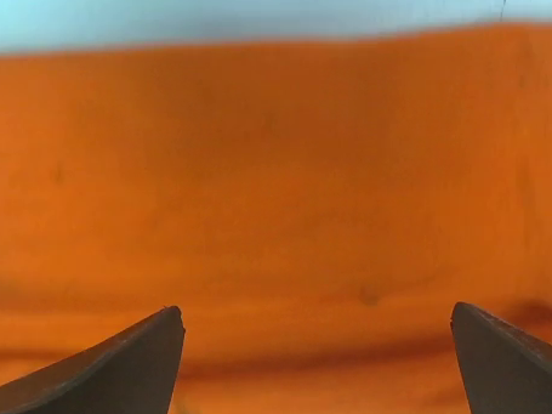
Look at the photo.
* **fingertip plane to the cloth at <296, 182>:** 66 millimetres
* **the cloth at <296, 182> lateral displacement:** 8 millimetres left
